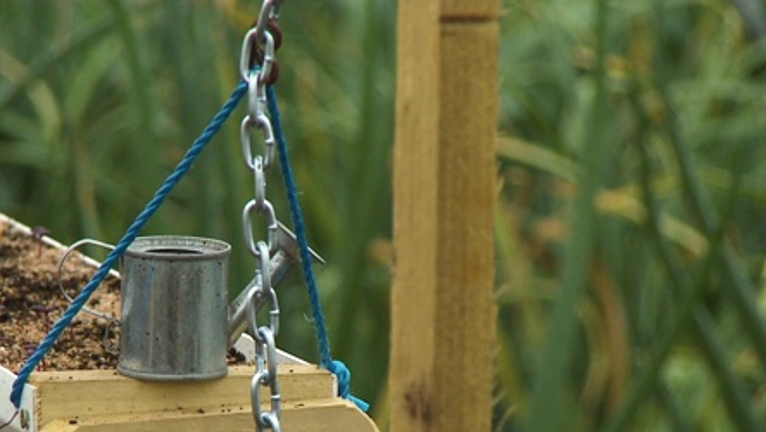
- What's the grasp width for the blue rope near (125,241)? Tell me briefly.
- roughly 0.4 cm
- Could a parallel gripper set to 20 cm close around the miniature metal watering can?
- Yes
- Can you estimate how long the watering can spout is? Tell me briefly.
- That's around 4.8 cm.
- Give the 3D distance separating the watering can spout near (276,275) and the blue rope near (125,241). Tell me briefly.
- Roughly 6.6 cm in a straight line.
